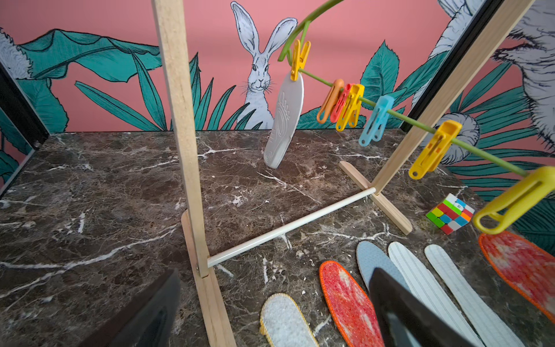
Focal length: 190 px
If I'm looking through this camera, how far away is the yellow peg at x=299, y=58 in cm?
30.9

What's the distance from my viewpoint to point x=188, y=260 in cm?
32.1

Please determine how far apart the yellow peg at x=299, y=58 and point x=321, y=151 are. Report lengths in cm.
32.5

